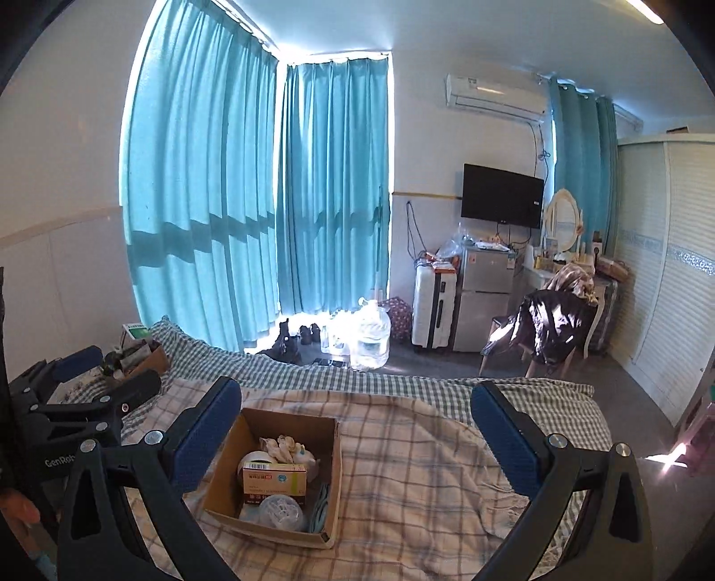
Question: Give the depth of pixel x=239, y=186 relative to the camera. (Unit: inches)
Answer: 61 in or so.

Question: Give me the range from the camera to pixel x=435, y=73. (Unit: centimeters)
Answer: I'd estimate 165 cm.

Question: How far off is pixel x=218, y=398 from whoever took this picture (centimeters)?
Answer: 9 cm, roughly.

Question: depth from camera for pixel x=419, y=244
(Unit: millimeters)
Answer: 2177 mm from the camera.

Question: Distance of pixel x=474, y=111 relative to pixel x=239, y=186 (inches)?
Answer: It's about 74 in.

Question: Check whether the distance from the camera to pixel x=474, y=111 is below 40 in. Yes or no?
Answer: no

